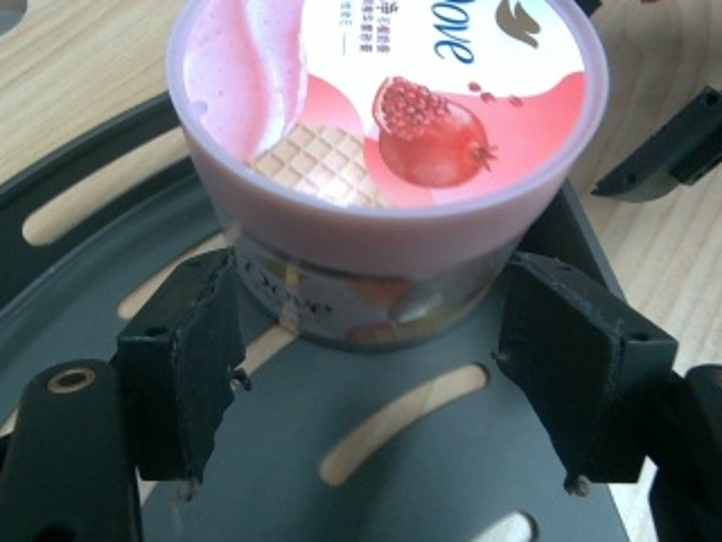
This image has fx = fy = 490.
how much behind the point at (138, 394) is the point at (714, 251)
110 mm
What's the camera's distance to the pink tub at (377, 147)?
95 mm
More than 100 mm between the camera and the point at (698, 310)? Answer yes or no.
Yes
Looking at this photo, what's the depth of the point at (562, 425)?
85 mm
